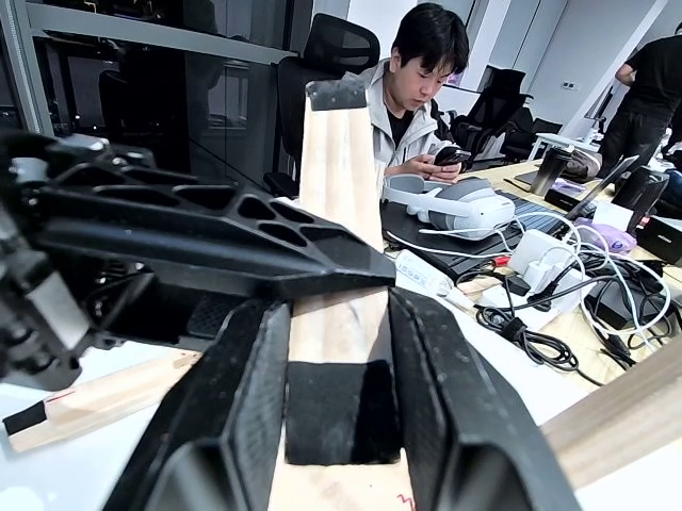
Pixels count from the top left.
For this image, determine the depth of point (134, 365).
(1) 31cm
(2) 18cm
1
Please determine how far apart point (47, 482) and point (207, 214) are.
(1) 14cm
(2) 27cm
2
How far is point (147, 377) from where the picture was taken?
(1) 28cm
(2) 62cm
1
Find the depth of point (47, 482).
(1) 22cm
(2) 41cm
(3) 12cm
1
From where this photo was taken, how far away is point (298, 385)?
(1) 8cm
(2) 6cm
1
